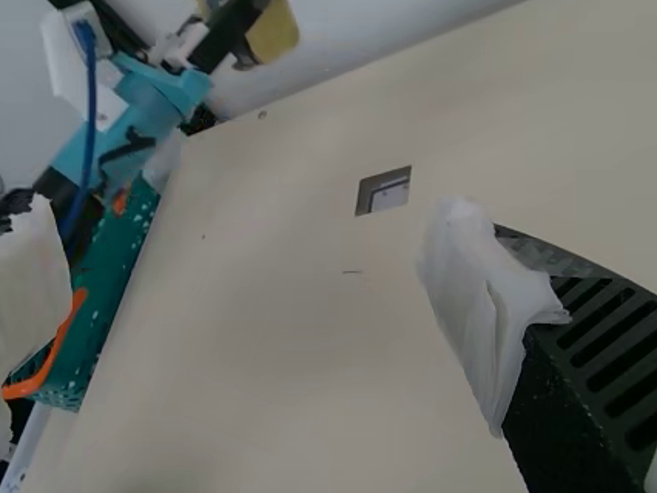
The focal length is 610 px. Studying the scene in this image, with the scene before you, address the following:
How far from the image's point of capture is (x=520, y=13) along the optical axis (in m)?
0.676

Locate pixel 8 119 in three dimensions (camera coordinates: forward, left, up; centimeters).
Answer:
(106.3, 58.8, 23.4)

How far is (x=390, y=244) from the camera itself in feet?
1.953

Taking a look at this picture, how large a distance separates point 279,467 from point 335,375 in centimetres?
9.3

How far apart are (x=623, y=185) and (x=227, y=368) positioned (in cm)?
40.1

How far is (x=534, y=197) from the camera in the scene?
0.535m

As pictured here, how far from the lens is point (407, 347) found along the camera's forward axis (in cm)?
52.0

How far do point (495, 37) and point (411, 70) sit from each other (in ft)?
0.332

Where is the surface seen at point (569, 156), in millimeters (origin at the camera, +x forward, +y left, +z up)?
(537, -207, 78)

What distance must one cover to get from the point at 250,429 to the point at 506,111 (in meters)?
0.393

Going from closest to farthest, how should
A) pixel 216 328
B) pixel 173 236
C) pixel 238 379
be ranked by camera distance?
pixel 238 379 < pixel 216 328 < pixel 173 236

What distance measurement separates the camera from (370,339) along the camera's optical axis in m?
0.545

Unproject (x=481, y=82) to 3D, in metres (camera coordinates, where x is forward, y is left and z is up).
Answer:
(0.648, -0.160, 0.173)

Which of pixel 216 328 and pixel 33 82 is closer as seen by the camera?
pixel 216 328

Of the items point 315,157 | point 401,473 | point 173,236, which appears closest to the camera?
point 401,473

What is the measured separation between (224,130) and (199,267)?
25.1cm

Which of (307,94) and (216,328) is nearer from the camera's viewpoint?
(216,328)

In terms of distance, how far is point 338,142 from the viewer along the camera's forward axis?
2.384 ft

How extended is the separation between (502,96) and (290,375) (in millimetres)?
347

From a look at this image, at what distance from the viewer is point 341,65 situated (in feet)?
2.777

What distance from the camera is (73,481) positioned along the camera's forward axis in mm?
656

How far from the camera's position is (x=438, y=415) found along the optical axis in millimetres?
471
